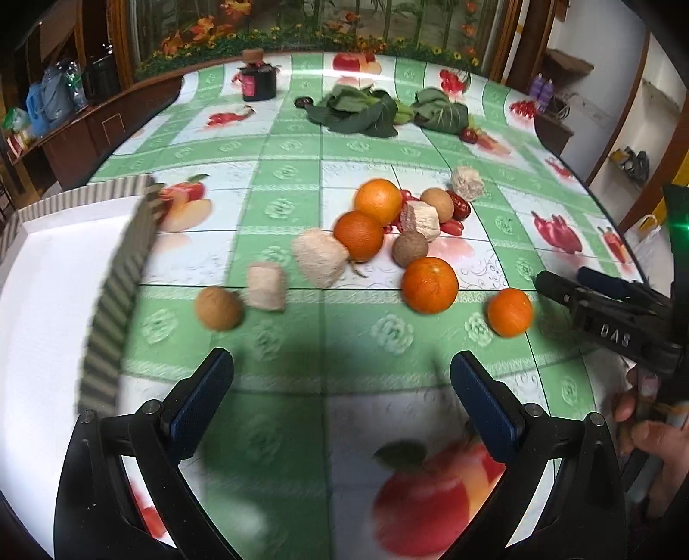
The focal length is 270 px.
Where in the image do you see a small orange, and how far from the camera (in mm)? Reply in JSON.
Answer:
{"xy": [509, 312], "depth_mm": 131}

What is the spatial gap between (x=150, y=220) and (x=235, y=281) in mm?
87

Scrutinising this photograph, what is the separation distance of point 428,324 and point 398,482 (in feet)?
0.29

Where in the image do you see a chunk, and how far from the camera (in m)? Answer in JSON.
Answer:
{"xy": [267, 286], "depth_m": 0.125}

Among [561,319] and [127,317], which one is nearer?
[127,317]

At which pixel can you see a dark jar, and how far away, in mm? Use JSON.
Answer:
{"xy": [258, 79], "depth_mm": 300}

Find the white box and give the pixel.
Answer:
(46,275)

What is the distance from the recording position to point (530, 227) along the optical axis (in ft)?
0.71

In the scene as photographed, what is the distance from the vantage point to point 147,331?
0.405 ft

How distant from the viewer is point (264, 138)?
251 mm

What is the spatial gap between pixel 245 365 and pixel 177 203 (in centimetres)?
15.3

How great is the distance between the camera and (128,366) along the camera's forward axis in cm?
10.9

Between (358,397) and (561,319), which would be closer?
(358,397)

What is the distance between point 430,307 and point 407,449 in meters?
0.07

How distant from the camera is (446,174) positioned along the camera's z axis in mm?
242

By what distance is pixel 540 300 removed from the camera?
16.4 centimetres

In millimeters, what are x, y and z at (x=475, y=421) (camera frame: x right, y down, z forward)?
(50, 52, 80)

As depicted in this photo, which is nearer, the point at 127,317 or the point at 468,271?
the point at 127,317

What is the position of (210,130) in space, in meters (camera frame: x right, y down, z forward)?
(-0.165, -0.191, 0.266)

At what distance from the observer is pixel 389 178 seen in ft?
0.73

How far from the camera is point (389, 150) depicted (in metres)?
0.25
